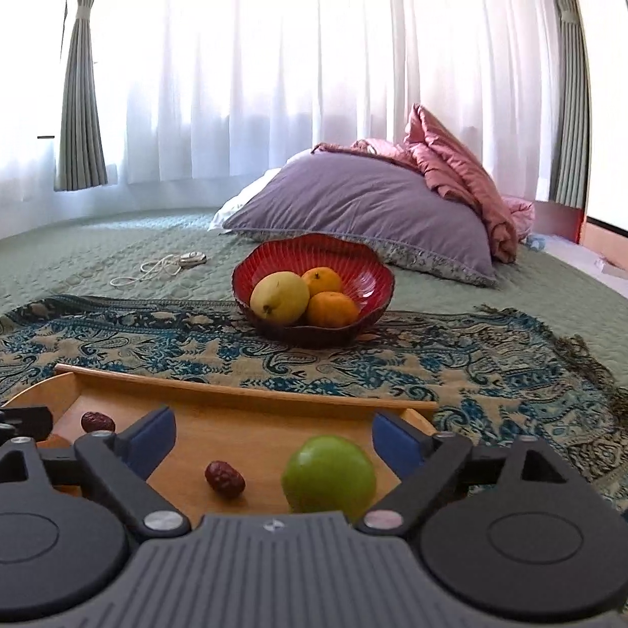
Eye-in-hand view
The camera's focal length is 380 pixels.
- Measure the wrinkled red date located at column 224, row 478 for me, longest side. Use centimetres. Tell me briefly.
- 3.1 centimeters.
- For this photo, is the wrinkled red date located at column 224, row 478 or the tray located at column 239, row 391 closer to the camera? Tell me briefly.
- Closer: the wrinkled red date
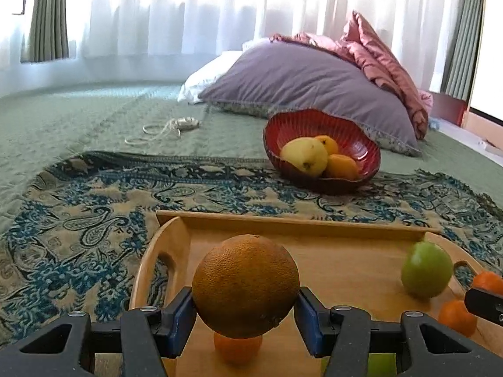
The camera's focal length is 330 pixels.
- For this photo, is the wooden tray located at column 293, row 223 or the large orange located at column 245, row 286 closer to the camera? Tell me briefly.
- Closer: the large orange
